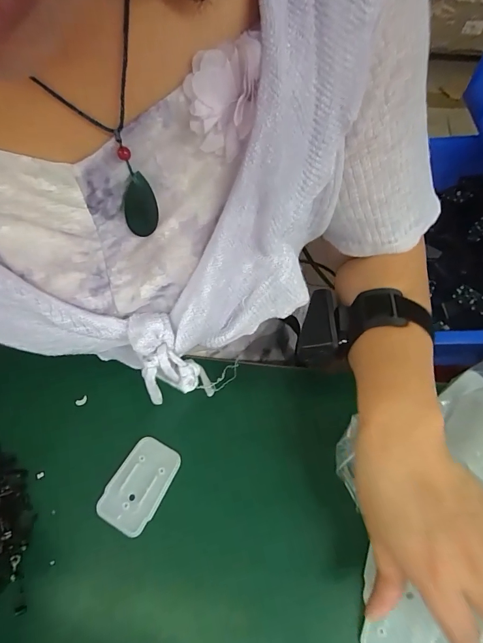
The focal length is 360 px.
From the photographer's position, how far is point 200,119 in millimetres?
161

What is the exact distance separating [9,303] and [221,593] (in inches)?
10.80

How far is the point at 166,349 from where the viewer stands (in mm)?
218

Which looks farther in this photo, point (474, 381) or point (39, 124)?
point (474, 381)

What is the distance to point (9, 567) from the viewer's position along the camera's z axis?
0.277 metres

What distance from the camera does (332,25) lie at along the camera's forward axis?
6.29 inches

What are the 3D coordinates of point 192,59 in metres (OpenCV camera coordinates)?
(-0.020, -0.109, 0.152)

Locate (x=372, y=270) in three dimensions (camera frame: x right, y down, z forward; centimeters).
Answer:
(10.9, -4.2, 30.1)

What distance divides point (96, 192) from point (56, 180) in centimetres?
1.8

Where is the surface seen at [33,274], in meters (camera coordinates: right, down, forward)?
(-0.112, -0.026, 0.196)

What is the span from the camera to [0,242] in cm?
18.2

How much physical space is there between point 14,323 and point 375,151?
0.782ft

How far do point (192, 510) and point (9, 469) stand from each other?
0.162 m

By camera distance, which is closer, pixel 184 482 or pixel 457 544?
pixel 457 544

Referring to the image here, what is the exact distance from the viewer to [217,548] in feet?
1.032

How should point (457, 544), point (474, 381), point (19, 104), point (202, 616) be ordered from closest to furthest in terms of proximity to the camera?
point (19, 104), point (457, 544), point (202, 616), point (474, 381)

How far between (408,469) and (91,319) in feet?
0.677

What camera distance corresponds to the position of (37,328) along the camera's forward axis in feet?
0.716

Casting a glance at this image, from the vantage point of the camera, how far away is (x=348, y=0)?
156 millimetres

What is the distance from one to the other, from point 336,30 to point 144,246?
0.134m

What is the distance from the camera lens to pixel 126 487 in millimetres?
302

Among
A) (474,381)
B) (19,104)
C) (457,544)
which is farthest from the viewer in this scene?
(474,381)

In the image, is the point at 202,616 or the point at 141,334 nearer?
the point at 141,334
